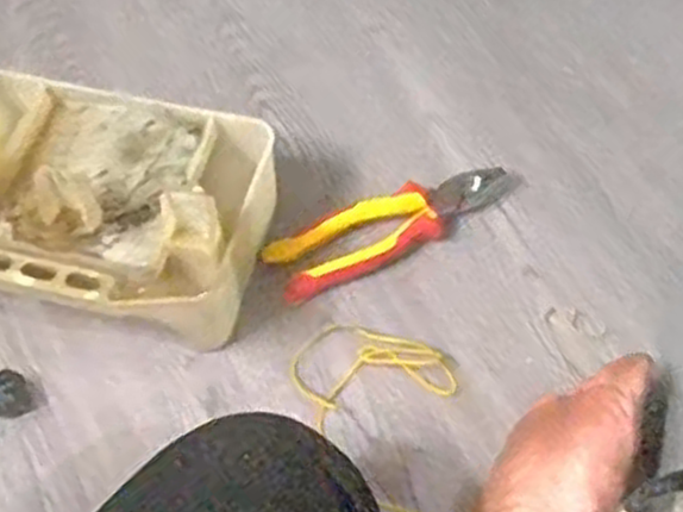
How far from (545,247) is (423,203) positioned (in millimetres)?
107

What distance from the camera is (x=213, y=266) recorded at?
0.631 metres

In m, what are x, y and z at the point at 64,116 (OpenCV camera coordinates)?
(-0.218, -0.110, 0.721)

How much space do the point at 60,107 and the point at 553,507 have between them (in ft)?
1.542

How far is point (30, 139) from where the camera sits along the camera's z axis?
71.6cm

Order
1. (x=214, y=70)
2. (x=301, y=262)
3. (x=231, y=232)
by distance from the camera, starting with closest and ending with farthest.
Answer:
(x=231, y=232), (x=301, y=262), (x=214, y=70)

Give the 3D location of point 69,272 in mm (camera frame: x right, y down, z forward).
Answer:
(-182, 11, 618)

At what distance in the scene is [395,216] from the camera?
0.713m

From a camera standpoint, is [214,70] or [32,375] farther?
[214,70]

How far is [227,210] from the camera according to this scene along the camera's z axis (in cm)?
65.4

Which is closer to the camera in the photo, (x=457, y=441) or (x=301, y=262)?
(x=457, y=441)

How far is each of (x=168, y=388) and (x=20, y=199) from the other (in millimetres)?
174

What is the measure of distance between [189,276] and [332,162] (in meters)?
0.216

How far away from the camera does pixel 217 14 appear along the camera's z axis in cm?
88.4

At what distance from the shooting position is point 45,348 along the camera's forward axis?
686mm

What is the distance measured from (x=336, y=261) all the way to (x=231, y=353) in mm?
106

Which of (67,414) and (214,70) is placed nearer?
(67,414)

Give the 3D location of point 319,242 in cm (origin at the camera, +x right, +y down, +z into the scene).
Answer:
(-1.7, -1.1, 71.0)

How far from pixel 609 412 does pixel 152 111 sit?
1.324 feet

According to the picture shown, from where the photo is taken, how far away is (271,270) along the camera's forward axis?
0.705 m

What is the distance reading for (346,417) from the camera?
647 millimetres

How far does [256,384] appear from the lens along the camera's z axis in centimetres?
66.8

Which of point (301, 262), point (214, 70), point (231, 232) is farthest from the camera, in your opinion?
point (214, 70)
